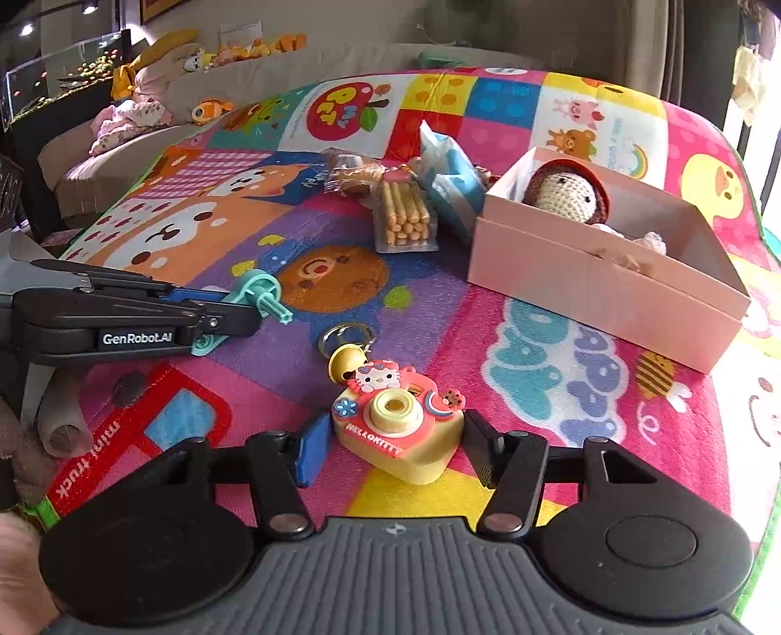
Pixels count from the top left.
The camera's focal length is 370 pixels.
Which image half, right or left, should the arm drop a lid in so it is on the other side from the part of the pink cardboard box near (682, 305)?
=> left
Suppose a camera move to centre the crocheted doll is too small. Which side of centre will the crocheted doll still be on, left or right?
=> right
